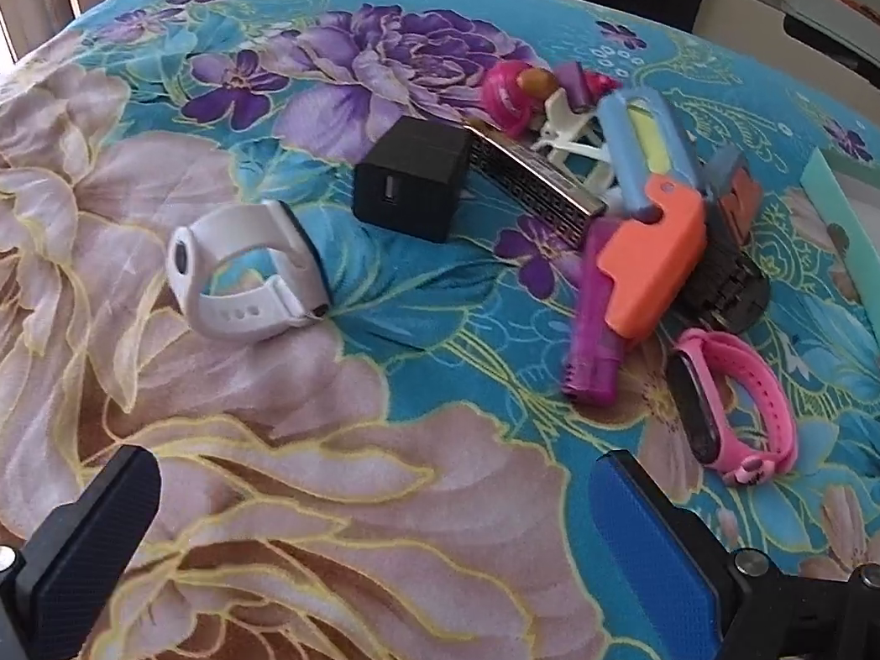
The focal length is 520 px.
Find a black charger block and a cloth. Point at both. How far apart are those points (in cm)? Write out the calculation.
Black charger block: pixel (410, 178), depth: about 19.9 cm
Cloth: pixel (372, 588), depth: about 13.4 cm
Gap across the image: about 13.3 cm
Depth gap = 19.9 - 13.4 = 6.5 cm
Distance = sqrt(gap across the image^2 + depth gap^2) = sqrt(13.3^2 + 6.5^2) = 14.8 cm
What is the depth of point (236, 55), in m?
0.299
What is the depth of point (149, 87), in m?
0.282
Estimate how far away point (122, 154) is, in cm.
24.6
